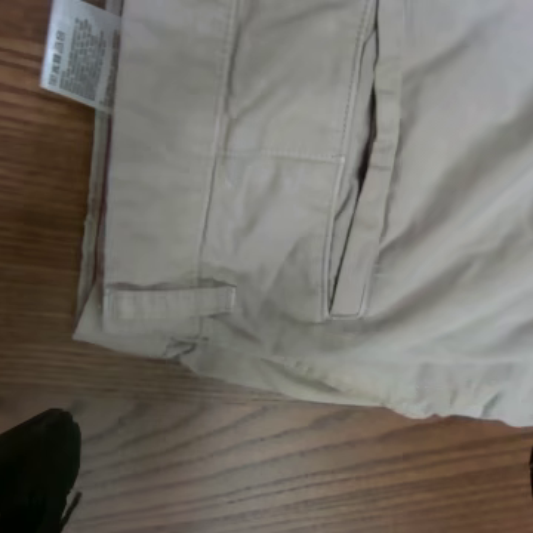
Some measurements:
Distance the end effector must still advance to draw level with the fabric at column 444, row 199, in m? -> 0.141
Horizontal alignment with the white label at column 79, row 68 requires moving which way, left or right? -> left
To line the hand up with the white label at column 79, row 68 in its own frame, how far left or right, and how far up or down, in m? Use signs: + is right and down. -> [-0.090, -0.060]
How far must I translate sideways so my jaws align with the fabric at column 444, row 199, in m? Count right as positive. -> 0.062
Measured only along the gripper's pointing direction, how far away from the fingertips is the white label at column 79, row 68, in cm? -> 13.1
